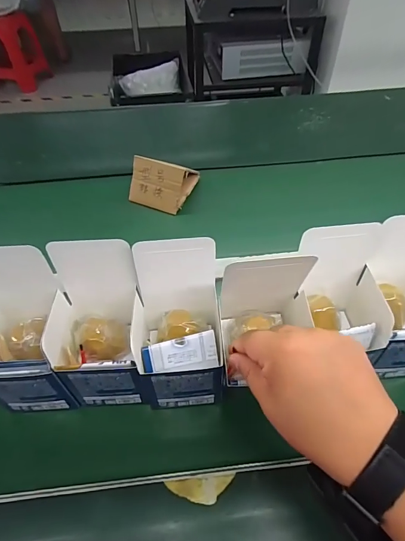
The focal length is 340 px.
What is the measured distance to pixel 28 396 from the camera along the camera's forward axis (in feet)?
1.229

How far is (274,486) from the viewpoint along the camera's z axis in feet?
1.119

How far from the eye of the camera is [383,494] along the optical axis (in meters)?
0.204

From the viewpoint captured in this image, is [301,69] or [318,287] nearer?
[318,287]

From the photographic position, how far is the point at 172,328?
364mm

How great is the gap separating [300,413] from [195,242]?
0.176 meters

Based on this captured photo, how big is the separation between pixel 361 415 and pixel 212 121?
2.674 feet

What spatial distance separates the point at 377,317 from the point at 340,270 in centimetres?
6.2

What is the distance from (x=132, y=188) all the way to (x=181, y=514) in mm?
508

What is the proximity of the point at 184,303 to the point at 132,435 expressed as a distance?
0.889 feet

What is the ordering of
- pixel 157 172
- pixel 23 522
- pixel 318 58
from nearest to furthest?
1. pixel 23 522
2. pixel 157 172
3. pixel 318 58

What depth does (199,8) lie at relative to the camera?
174.0 centimetres

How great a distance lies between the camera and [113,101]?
1.923 m

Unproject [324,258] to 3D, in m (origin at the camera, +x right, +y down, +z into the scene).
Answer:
(0.130, -0.012, 0.363)

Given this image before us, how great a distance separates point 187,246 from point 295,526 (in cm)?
28.5

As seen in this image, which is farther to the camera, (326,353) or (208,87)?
(208,87)

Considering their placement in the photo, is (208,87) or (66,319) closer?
(66,319)

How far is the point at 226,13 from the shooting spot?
1713mm

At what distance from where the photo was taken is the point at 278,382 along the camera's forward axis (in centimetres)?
24.3

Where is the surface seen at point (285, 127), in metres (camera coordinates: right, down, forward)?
(0.201, -0.346, 0.829)

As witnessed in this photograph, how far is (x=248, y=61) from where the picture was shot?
187.8 centimetres

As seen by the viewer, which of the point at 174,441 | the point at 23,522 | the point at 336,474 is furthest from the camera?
the point at 174,441

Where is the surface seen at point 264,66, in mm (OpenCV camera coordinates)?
(348, -1134, 1904)
